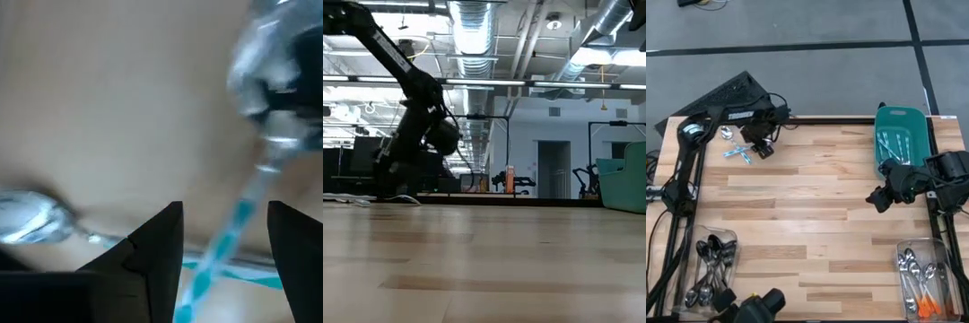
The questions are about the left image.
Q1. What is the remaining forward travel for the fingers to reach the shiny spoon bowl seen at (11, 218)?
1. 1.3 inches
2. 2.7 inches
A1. 1

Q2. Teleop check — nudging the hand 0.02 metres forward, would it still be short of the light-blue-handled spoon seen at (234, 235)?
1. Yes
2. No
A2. 2

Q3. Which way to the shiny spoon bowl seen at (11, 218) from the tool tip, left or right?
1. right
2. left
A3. 2

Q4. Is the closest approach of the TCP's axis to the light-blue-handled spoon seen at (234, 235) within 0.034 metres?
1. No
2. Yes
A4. 2

